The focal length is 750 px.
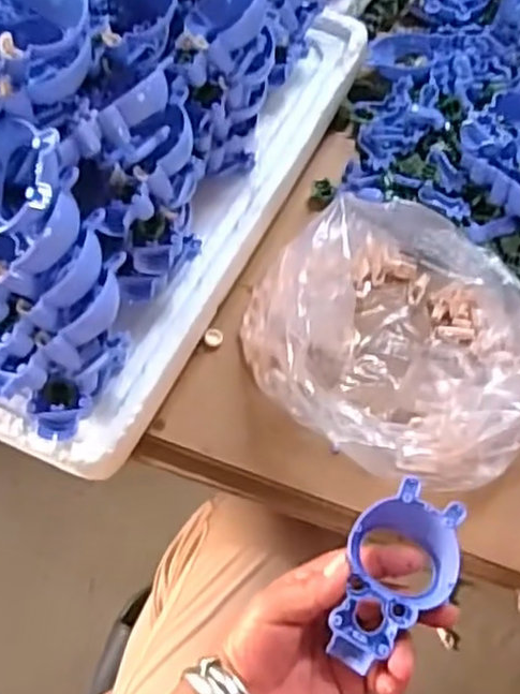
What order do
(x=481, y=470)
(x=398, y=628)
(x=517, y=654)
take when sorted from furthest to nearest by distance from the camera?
(x=517, y=654) → (x=481, y=470) → (x=398, y=628)

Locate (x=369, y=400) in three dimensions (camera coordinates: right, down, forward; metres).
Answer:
(0.073, 0.036, 0.496)

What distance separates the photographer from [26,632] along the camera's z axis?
2.803 ft

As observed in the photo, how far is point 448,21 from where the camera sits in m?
0.651

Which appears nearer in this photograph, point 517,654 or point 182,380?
point 182,380

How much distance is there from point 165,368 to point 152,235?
83mm

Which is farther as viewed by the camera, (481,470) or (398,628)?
(481,470)

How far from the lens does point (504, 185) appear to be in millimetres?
529

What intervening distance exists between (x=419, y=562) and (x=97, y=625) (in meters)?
0.551

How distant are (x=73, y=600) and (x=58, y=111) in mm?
621

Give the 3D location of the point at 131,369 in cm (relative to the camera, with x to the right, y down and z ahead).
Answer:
(-8.0, 1.4, 47.1)

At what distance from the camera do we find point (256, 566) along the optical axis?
483mm

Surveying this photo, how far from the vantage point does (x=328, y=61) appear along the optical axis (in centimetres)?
59.8

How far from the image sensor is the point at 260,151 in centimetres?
56.2

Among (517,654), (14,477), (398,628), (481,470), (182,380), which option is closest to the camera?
(398,628)

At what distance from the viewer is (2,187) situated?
419 mm

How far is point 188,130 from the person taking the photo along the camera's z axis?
0.458 m

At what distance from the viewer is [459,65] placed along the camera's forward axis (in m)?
0.610

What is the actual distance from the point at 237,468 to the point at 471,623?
1.684ft

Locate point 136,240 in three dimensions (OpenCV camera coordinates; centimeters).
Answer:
(-7.7, -6.6, 47.1)

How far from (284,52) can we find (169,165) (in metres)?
0.174

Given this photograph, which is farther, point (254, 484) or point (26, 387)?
point (254, 484)

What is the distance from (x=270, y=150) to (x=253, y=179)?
3.0 centimetres
